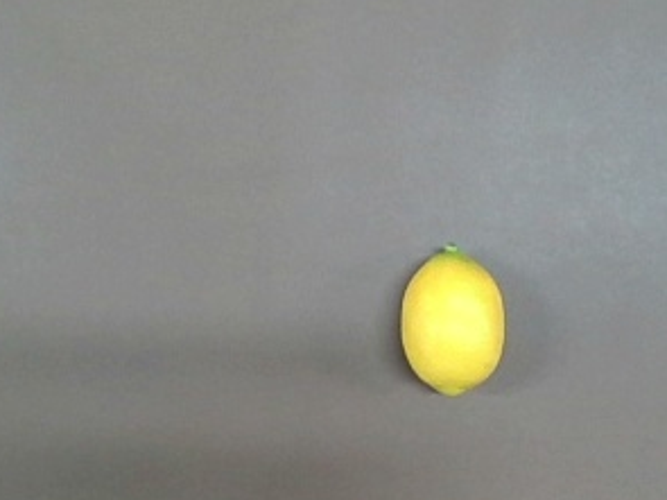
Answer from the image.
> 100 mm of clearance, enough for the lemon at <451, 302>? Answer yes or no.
Yes
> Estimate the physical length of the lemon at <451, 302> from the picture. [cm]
Around 9.2 cm, longest side.
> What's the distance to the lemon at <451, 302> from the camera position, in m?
Somewhere near 0.517 m.
